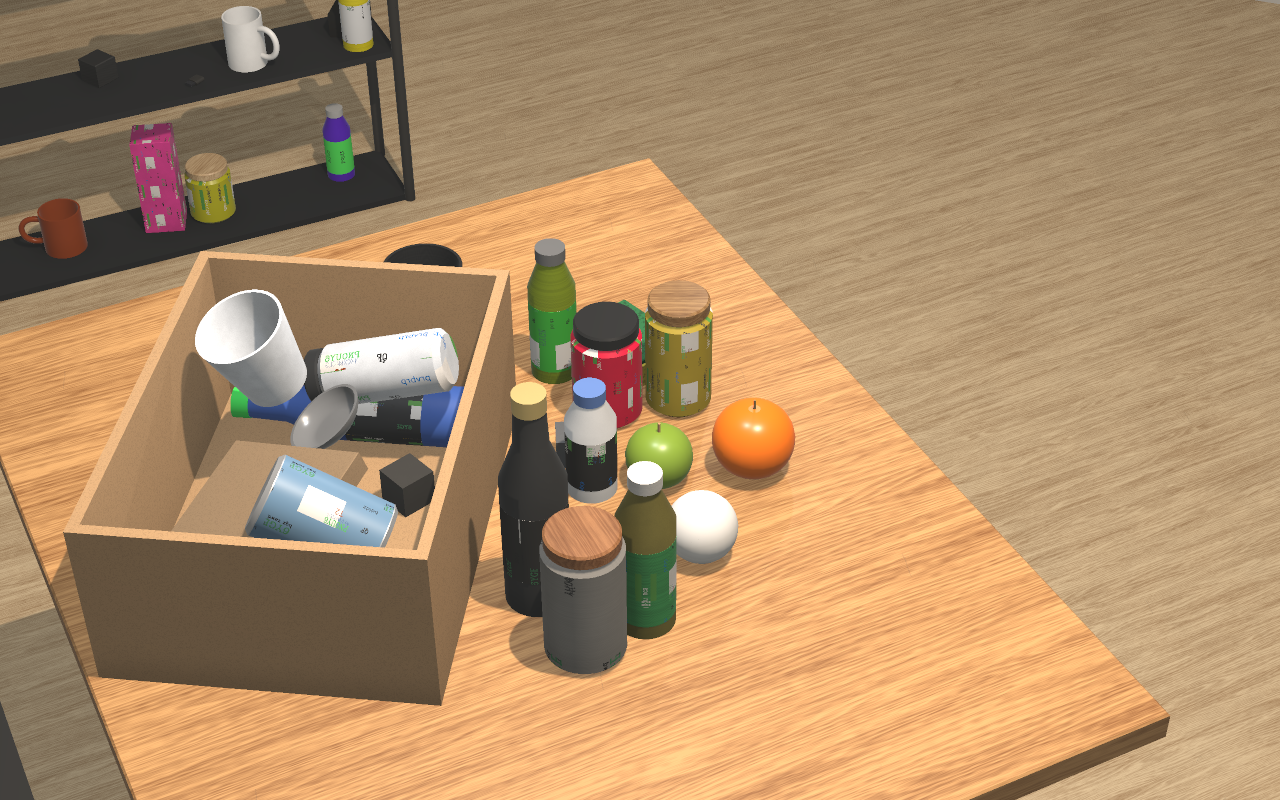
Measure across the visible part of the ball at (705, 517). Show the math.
True size: about 6.4 cm
Edges: (702, 490), (710, 562)
Apparent size = sqrt((710 - 702)^2 + (562 - 490)^2) = 72 px
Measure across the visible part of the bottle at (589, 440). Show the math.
True size: about 4.7 cm
Edges: (565, 441), (616, 440)
Apparent size = sqrt((616 - 565)^2 + (441 - 440)^2) = 51 px
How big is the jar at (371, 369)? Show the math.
True size: about 14.3 cm
Edges: (306, 379), (457, 357)
Apparent size = sqrt((457 - 306)^2 + (379 - 357)^2) = 153 px
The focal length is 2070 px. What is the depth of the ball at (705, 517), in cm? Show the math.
Distance from the camera = focal length * true size / apparent size = 2070 * 6.4 / 72 = 184.0 cm
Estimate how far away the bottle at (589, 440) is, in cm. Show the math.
Distance from the camera = focal length * true size / apparent size = 2070 * 4.7 / 51 = 190.8 cm
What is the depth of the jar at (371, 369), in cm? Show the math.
Distance from the camera = focal length * true size / apparent size = 2070 * 14.3 / 153 = 193.5 cm
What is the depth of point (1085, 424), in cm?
319.0
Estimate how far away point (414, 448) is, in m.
2.014
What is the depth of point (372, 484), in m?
1.973
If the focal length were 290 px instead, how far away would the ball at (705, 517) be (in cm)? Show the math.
Distance from the camera = focal length * true size / apparent size = 290 * 6.4 / 72 = 25.8 cm
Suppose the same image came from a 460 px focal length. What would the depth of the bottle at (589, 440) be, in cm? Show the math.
Distance from the camera = focal length * true size / apparent size = 460 * 4.7 / 51 = 42.4 cm
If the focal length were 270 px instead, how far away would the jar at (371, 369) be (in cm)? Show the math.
Distance from the camera = focal length * true size / apparent size = 270 * 14.3 / 153 = 25.2 cm
